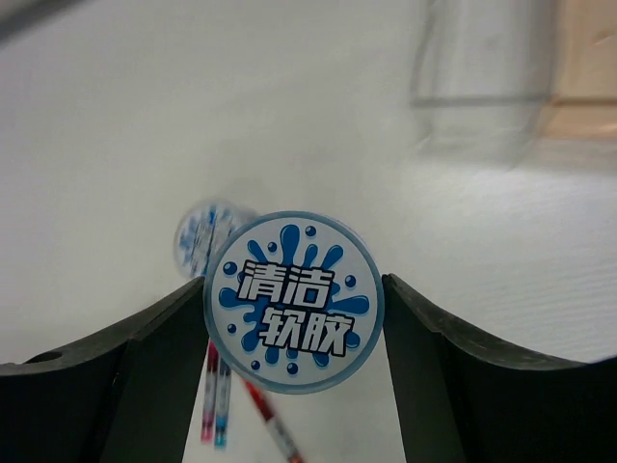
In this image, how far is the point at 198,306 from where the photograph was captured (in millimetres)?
123

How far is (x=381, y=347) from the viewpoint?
0.963ft

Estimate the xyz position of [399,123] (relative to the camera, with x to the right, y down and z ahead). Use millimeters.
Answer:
(73, -90, 311)

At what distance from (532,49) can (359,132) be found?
0.464 feet

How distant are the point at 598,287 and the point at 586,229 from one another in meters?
0.040

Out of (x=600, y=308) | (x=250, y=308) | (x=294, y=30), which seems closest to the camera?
(x=250, y=308)

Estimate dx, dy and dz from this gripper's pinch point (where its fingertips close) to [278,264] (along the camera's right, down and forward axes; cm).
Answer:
(-0.5, -0.9, -2.4)

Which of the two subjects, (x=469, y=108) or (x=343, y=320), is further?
(x=469, y=108)

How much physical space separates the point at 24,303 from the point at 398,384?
18.86 inches

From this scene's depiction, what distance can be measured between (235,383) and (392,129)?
25.3cm

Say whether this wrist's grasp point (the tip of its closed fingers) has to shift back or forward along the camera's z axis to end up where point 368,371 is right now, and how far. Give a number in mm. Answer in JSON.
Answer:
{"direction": "forward", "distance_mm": 145}

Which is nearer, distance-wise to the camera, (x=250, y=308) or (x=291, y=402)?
(x=250, y=308)

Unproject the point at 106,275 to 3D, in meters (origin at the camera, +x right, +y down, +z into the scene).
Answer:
(-0.213, 0.043, 0.396)

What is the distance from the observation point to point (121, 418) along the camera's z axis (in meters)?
0.074

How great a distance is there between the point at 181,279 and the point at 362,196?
0.187 meters

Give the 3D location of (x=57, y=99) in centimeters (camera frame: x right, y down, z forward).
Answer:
(-31.0, -16.5, 46.1)

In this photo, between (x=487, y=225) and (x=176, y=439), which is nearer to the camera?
(x=176, y=439)

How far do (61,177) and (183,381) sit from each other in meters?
0.431

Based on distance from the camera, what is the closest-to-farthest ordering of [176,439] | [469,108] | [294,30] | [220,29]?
[176,439] → [469,108] → [294,30] → [220,29]

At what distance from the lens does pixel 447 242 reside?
0.287 meters

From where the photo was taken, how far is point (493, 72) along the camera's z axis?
0.290 m

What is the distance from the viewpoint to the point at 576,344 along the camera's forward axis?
25.1cm

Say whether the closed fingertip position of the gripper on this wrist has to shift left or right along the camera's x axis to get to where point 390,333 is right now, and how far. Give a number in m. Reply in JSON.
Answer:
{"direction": "right", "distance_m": 0.032}

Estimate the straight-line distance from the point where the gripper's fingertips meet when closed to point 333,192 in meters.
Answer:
0.184

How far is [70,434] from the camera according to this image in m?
0.061

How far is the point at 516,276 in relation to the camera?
10.56 inches

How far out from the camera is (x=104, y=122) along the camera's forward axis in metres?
0.428
